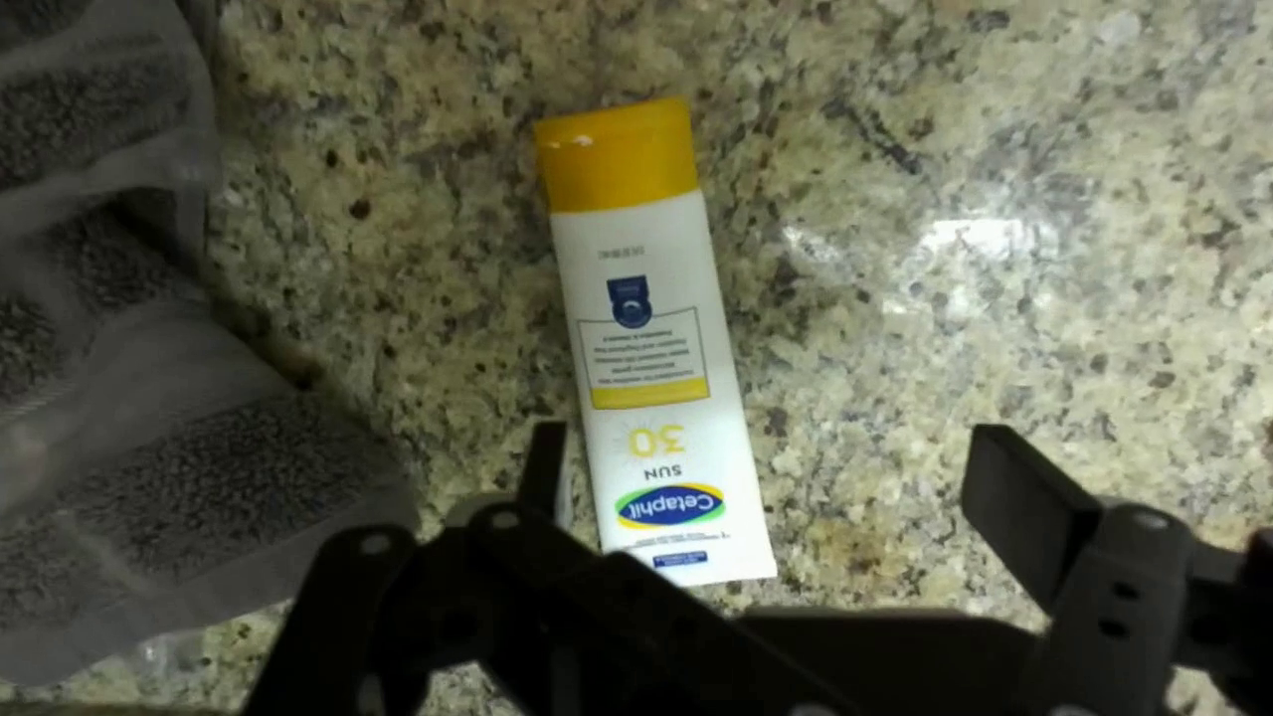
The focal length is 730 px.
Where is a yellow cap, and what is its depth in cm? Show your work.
Location: (617, 152)
Edges: (541, 170), (691, 144)
Span in the image = sqrt((691 - 541)^2 + (170 - 144)^2) = 152 px
Physical span ≈ 4.0 cm
Depth = focal length * physical span / span in the image = 730 * 4.0 / 152 = 19.2 cm
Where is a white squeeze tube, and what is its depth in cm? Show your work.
Location: (664, 426)
Edges: (575, 364), (727, 335)
Span in the image = sqrt((727 - 575)^2 + (364 - 335)^2) = 155 px
Physical span ≈ 4.5 cm
Depth = focal length * physical span / span in the image = 730 * 4.5 / 155 = 21.2 cm
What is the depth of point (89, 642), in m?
0.21
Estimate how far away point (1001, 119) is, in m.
0.21
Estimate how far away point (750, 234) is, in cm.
22.1
